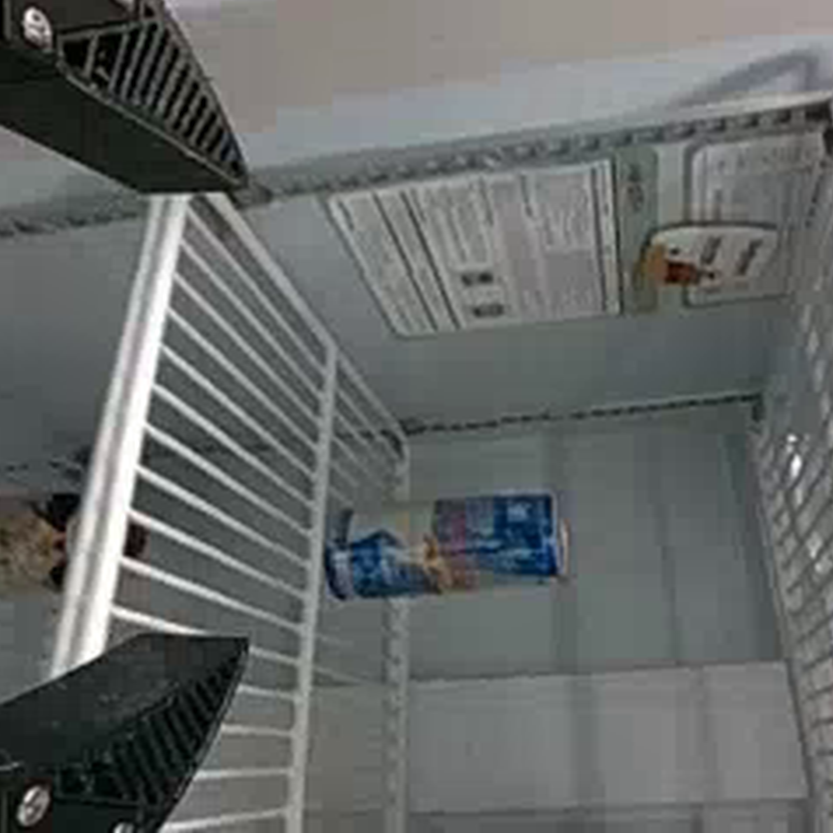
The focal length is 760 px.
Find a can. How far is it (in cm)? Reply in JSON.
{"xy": [456, 544], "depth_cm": 41.2}
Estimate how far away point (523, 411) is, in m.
0.59
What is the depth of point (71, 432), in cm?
59.5
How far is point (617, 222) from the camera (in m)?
0.39
